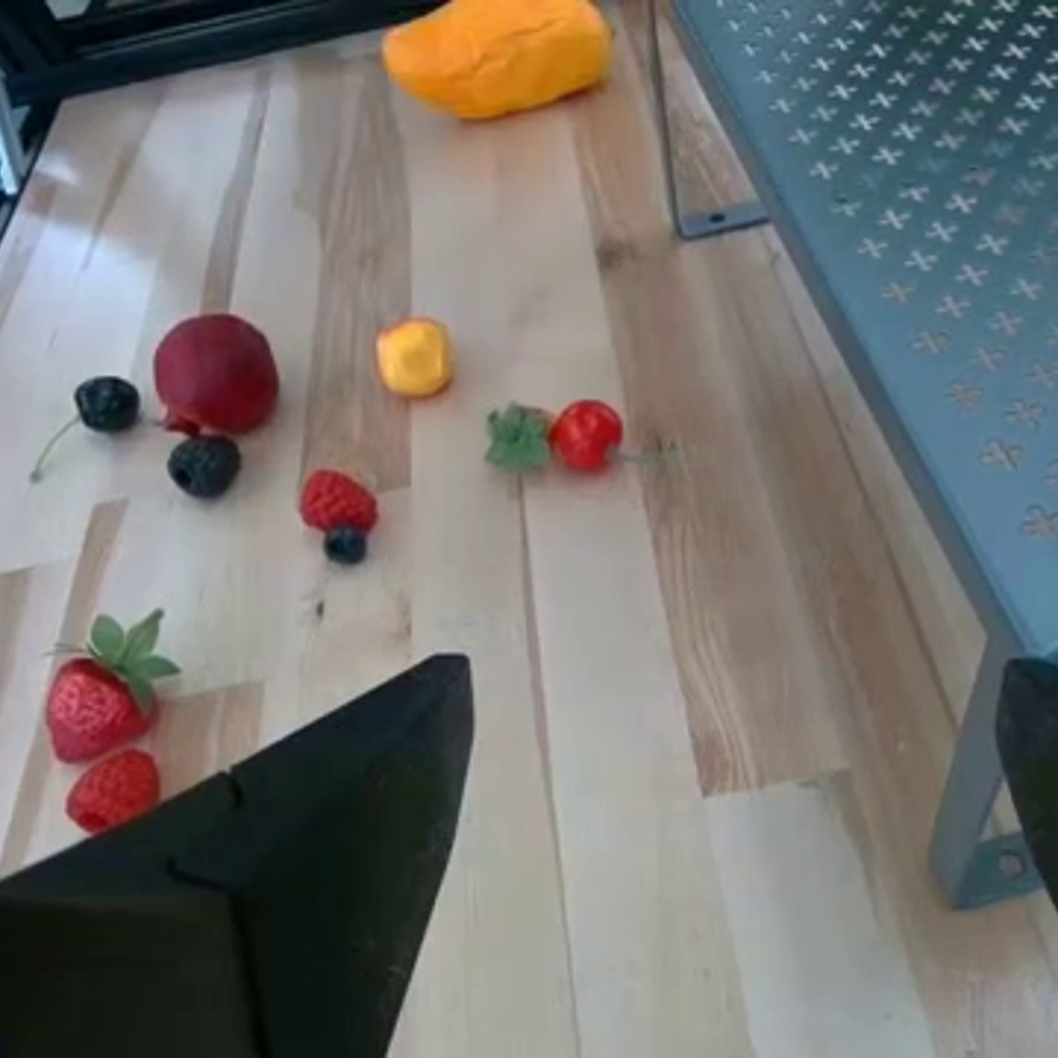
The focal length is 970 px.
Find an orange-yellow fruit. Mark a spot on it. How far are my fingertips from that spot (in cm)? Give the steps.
Where the fingertips would meet: at (746, 696), depth ≈ 10.9 cm
Orange-yellow fruit: at (415, 342), depth ≈ 38.2 cm
Forward = object depth − fingertip depth = 38.2 − 10.9 = 27.3 cm
Right of the fingertips ≈ -10.5 cm
Down from the fingertips ≈ -9.4 cm
Straight-line distance = √(forward² + right² + down²) = √(27.3² + (-10.5)² + (-9.4)²) = 30.7 cm
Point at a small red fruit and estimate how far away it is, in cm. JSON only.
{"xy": [113, 794], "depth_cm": 28.4}
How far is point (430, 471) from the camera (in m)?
0.367
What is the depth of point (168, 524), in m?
0.371
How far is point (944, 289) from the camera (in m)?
0.191
